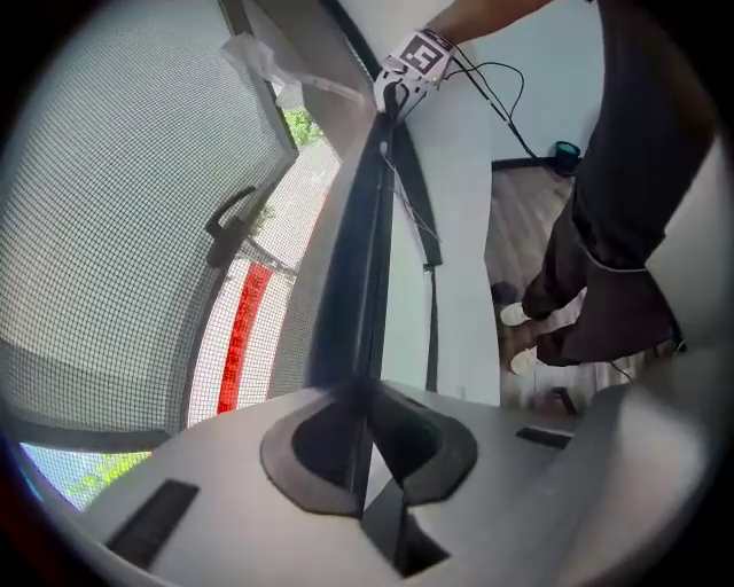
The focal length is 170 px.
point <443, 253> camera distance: 93.0 centimeters
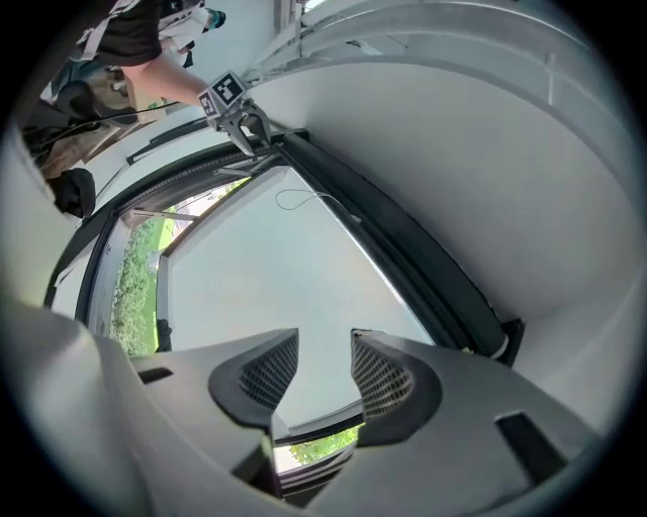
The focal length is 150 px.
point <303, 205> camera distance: 48.6 centimeters
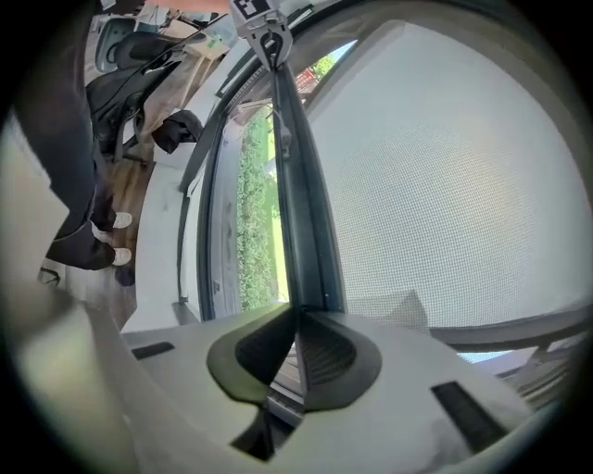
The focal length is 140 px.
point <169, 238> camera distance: 83.5 centimeters
